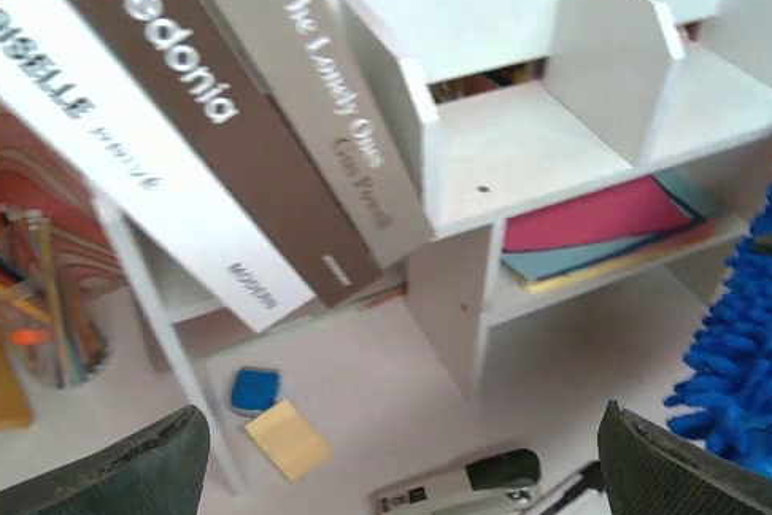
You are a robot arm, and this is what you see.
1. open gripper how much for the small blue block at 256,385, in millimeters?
It measures about 48 mm.
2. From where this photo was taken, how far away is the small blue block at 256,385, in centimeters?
About 63.6 cm from the camera.
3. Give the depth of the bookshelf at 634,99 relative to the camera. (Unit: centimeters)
Close to 46.5 cm.
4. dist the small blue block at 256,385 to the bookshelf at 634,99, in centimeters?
My estimate is 43.1 cm.
